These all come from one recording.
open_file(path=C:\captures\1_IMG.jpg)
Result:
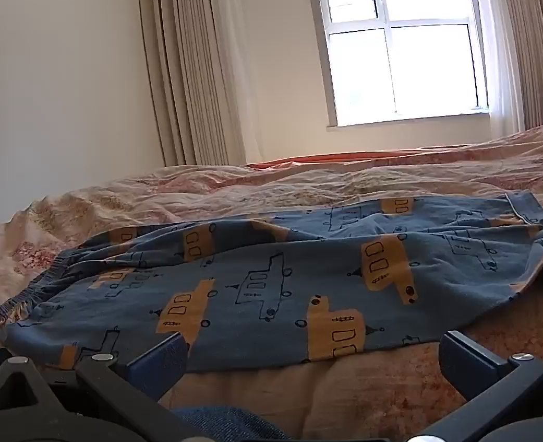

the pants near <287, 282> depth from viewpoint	0.34 m.
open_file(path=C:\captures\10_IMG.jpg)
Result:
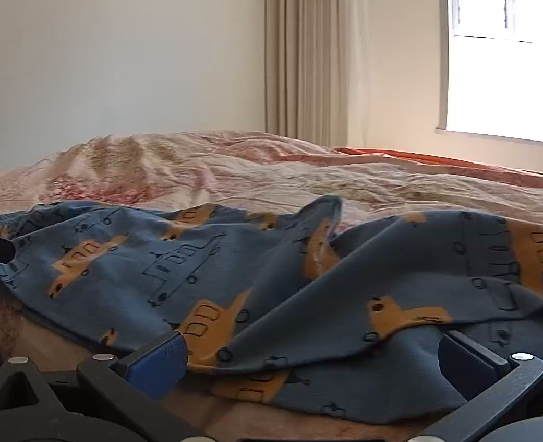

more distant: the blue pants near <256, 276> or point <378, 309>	The blue pants near <256, 276>.
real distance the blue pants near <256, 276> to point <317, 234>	0.05 m.
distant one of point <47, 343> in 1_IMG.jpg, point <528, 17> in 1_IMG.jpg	Point <528, 17> in 1_IMG.jpg.
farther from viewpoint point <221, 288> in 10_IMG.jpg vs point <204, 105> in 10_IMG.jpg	Point <204, 105> in 10_IMG.jpg.
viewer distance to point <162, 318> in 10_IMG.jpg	0.25 m.
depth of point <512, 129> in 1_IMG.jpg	2.45 m.
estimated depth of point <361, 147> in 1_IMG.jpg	2.91 m.
